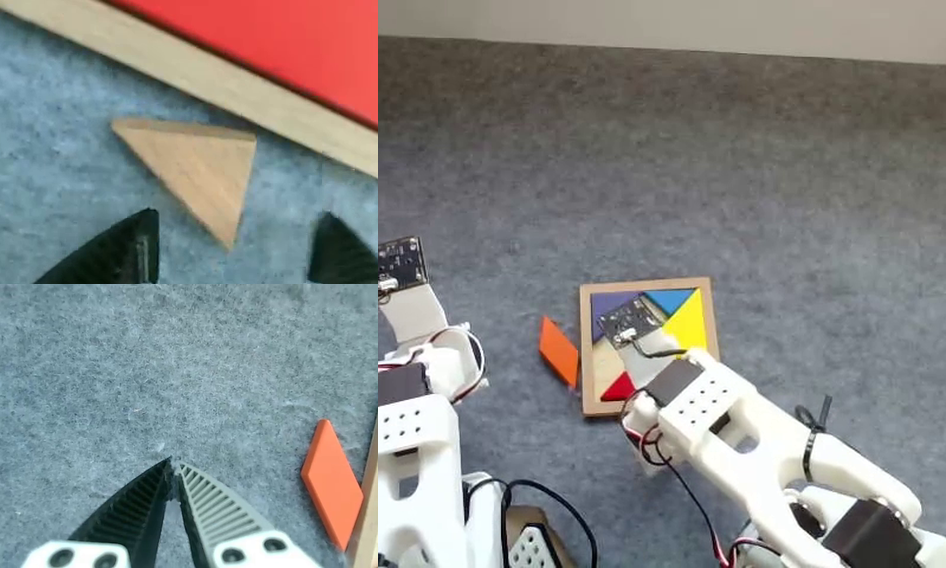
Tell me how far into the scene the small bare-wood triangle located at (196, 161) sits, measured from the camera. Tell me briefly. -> Somewhere near 109 mm.
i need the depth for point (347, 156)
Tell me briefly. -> Around 111 mm.
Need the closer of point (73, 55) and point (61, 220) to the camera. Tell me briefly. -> Going with point (73, 55).
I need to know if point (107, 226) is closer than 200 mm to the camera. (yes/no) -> Yes.
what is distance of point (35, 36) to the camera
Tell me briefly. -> Approximately 105 mm.
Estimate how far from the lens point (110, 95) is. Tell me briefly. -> I'd say 111 mm.
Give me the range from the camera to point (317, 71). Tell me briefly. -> 99 mm or so.
